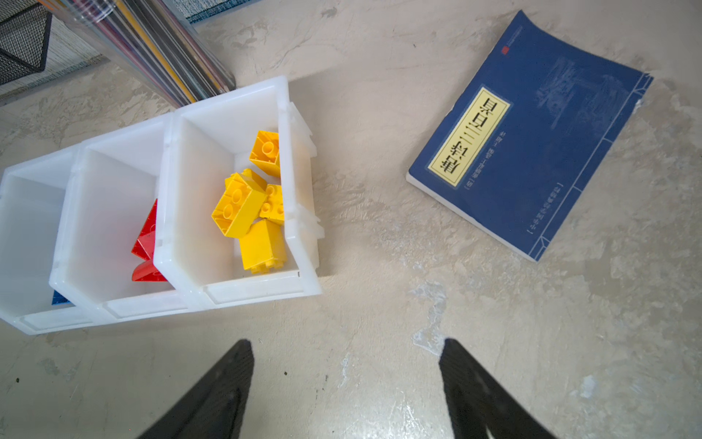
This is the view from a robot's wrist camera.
### Scanning the image left to right, which of the small yellow lego at pixel (261, 244) or the dark blue book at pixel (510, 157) would the arm reach last?
the dark blue book

### To line the dark blue book up vertically with the small yellow lego at pixel (261, 244) in the picture, must the dark blue book slide to the left?
yes

### Scanning the photo from top to bottom, do you reach the dark blue book after the small yellow lego at pixel (261, 244)?
no

